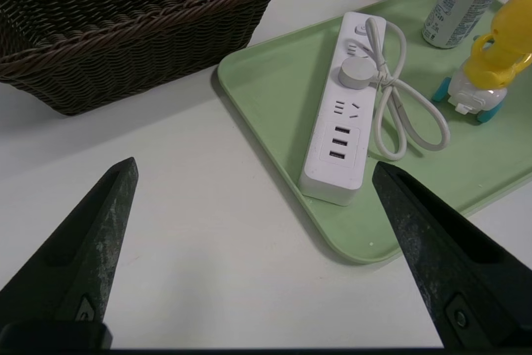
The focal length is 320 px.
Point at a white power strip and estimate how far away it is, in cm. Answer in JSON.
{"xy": [331, 175], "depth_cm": 25.6}
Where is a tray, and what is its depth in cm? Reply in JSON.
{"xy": [272, 74], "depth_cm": 35.9}
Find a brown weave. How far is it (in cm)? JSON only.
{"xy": [84, 52], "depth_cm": 25.1}
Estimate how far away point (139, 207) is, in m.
0.28
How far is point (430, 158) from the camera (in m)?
0.30
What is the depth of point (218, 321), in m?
0.24
